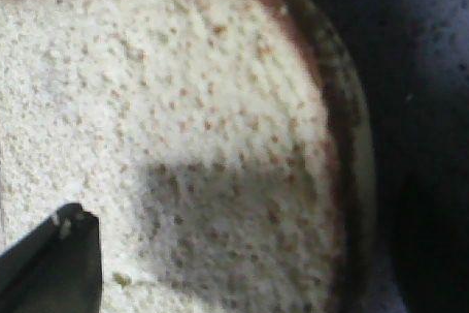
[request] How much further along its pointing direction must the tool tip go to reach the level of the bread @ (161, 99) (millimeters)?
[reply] 19 millimeters
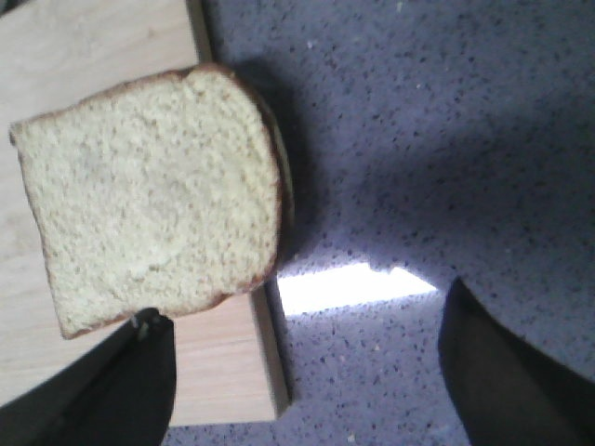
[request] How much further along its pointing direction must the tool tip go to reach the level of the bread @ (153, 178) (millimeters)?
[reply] 109 millimeters
